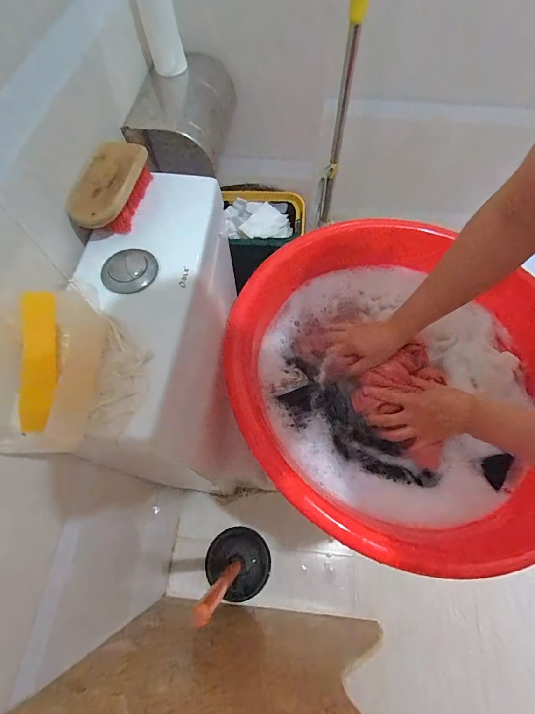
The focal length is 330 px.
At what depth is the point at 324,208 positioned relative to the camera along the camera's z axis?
0.91 m

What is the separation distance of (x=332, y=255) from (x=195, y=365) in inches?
13.38

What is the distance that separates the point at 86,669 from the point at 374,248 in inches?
29.78

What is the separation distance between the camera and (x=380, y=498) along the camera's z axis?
0.47m

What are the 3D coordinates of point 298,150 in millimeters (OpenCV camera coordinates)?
(70, -462, 747)

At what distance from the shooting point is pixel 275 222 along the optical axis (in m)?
0.73

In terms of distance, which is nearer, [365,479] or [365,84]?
[365,479]

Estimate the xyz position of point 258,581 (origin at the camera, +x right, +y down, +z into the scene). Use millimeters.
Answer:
(-21, 542, 804)

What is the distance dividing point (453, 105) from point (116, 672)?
127.1 cm

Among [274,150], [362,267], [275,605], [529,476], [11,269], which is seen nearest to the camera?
[11,269]

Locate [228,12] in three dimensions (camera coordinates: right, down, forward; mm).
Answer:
(-61, -537, 519)

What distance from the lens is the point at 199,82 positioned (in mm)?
510

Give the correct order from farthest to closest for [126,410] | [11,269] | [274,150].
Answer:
[274,150]
[11,269]
[126,410]

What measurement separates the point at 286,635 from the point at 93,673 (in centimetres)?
39.5

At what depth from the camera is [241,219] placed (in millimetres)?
719

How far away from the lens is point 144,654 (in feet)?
1.60

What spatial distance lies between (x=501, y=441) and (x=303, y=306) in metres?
0.35

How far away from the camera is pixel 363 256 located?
2.019 feet

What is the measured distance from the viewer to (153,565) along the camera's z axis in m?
0.83

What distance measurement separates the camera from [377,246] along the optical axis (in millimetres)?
606

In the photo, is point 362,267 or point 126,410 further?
point 362,267

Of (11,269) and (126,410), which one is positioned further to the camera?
(11,269)

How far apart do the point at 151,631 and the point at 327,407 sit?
1.637 ft
